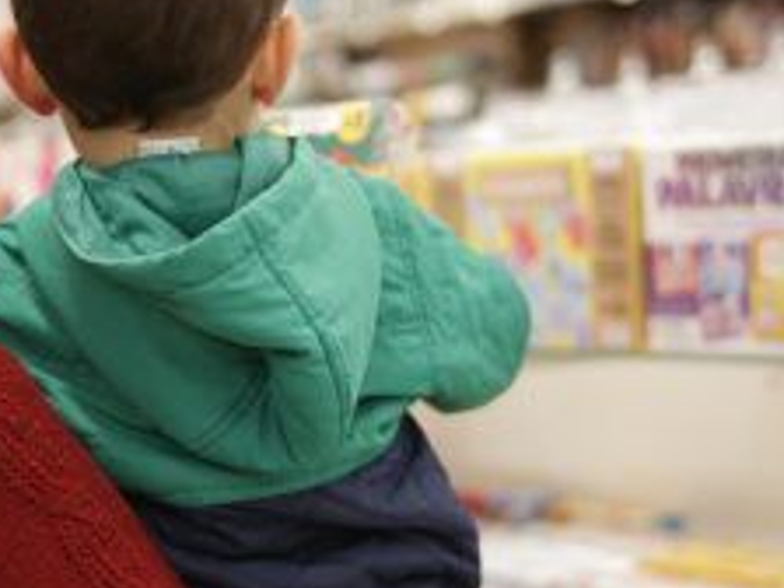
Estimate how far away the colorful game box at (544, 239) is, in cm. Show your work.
Edge pixels: (436, 206), (641, 206)
Physical size: about 25.7 cm
Size in the image = 641 - 436 = 205 px
Focal length: about 1800 px
Distance = focal length * physical size / size in the image = 1800 * 25.7 / 205 = 225.7 cm
